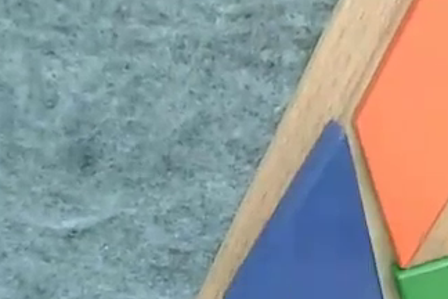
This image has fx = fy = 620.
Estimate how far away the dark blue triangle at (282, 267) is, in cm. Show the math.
Actual size: about 3.3 cm
Edge pixels: (232, 279), (373, 248)
Apparent size = sqrt((373 - 232)^2 + (279 - 248)^2) = 144 px
Depth = focal length * actual size / apparent size = 620 * 3.3 / 144 = 14.2 cm
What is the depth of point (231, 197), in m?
0.141
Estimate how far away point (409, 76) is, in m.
0.122
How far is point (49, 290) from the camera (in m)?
0.153
